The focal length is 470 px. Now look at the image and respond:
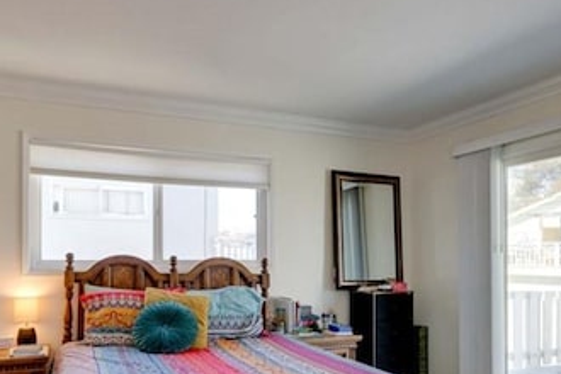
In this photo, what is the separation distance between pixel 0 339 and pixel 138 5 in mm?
2281

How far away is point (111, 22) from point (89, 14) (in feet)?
0.41

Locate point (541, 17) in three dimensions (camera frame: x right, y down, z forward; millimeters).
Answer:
(1291, -826, 2733)

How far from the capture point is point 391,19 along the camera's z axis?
2.67 meters

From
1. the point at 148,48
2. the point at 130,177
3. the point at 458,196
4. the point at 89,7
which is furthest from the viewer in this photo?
the point at 458,196

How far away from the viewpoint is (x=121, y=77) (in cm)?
319

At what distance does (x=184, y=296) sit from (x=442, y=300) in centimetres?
241

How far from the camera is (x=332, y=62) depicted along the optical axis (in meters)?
3.15

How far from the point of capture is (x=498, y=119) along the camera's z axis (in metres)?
4.01

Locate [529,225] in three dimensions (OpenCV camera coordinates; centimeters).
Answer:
(181, 32, 374)

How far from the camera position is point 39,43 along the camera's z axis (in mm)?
2664

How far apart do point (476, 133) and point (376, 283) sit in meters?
1.49

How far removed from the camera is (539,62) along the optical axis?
3294 mm

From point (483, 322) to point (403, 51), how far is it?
2.20 m

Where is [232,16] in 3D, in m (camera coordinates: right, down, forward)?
(-0.27, -0.85, 2.52)

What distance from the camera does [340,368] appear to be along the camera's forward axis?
7.88ft

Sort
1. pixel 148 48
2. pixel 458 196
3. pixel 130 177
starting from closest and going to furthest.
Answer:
pixel 148 48, pixel 130 177, pixel 458 196

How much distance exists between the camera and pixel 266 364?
2.44 m

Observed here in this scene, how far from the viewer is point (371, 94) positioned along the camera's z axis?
3.76 m

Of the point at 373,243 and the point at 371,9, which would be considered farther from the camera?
the point at 373,243

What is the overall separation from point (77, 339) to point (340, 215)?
2.47 m

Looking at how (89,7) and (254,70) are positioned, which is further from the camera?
(254,70)

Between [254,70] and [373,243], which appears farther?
[373,243]
